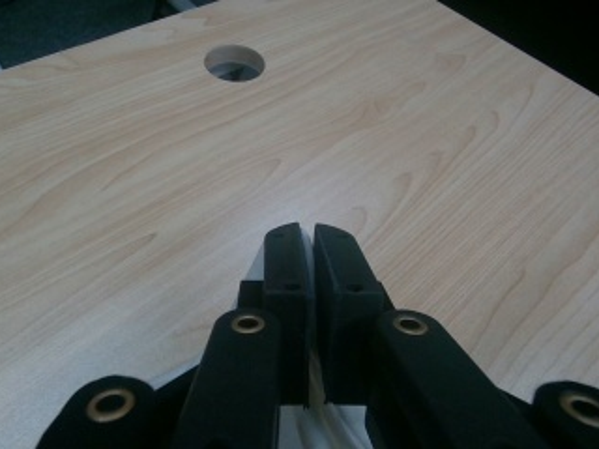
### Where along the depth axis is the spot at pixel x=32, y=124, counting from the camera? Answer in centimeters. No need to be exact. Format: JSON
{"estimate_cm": 26}

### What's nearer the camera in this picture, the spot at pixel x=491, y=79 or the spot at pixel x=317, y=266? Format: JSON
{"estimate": "spot at pixel x=317, y=266"}

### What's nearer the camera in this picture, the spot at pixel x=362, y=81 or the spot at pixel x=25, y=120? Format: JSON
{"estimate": "spot at pixel x=25, y=120"}

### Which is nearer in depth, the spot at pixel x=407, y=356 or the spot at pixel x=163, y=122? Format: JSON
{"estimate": "spot at pixel x=407, y=356"}

